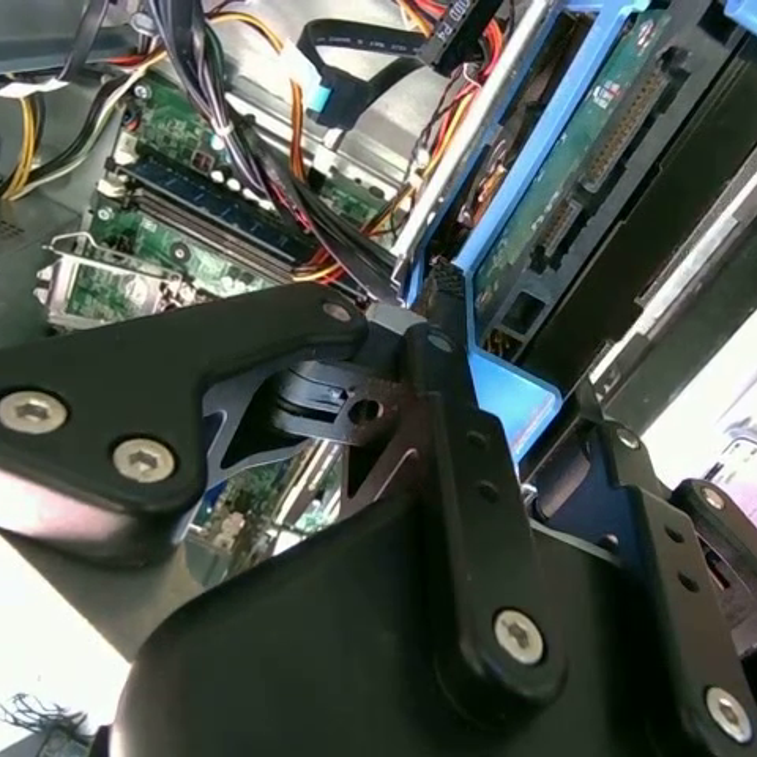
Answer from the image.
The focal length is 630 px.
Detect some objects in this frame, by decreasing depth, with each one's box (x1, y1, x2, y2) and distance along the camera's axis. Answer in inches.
- green circuit board: [192, 461, 293, 528], 17.4 in
- green circuit board: [90, 200, 273, 298], 13.7 in
- black ribbon cable: [57, 0, 109, 82], 9.4 in
- black ribbon cable: [296, 19, 426, 131], 6.4 in

